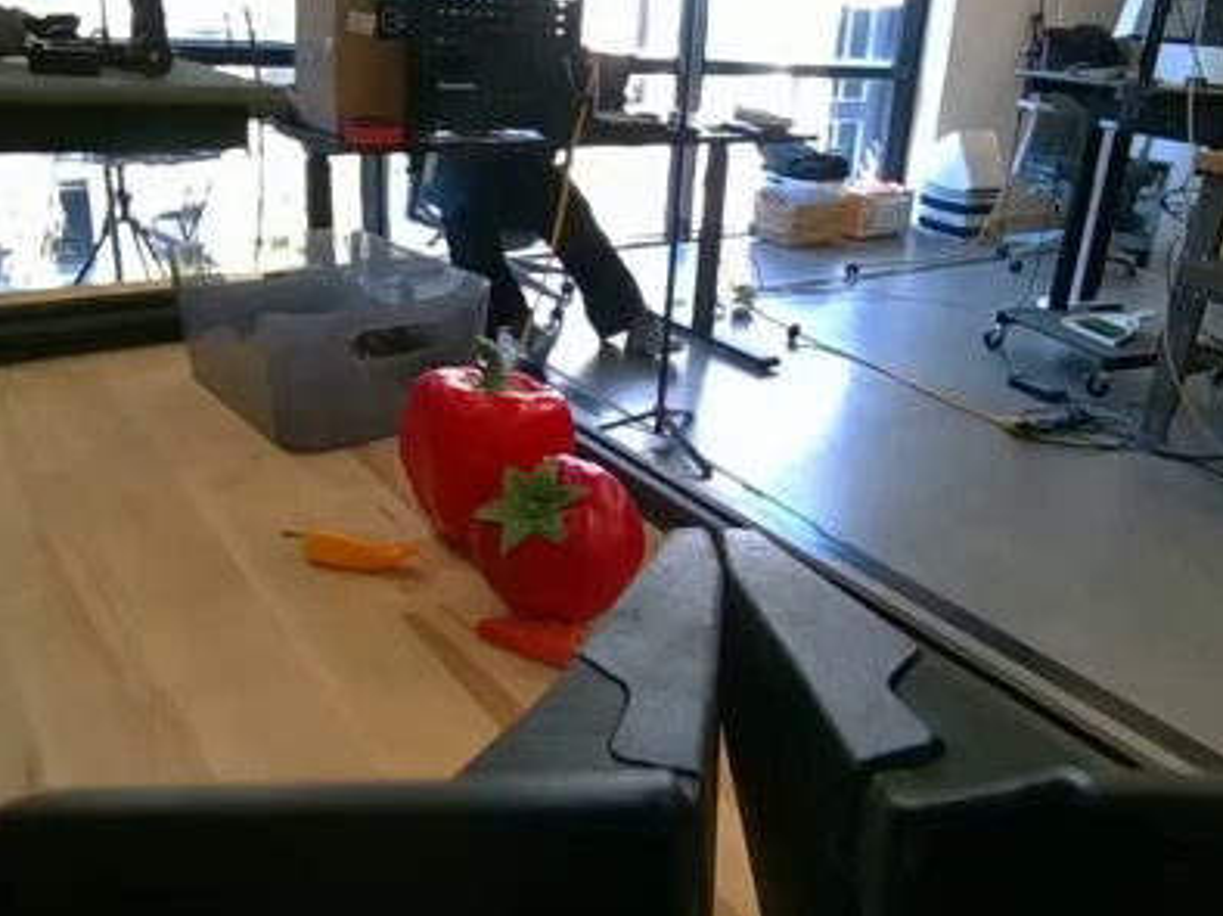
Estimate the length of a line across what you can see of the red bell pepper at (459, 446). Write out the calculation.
Real size ~ 7.7 cm
Opposite edges: (411, 488), (533, 383)
Size in the image = sqrt((533 - 411)**2 + (488 - 383)**2) = 161 px
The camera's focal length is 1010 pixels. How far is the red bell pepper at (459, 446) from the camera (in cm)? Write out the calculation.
Depth = focal length * real size / size in the image = 1010 * 7.7 / 161 = 48.3 cm
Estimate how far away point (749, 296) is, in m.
4.131
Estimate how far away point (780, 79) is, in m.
4.932
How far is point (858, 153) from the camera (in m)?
5.321
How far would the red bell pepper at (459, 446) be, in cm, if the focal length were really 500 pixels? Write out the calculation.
Depth = focal length * real size / size in the image = 500 * 7.7 / 161 = 23.9 cm
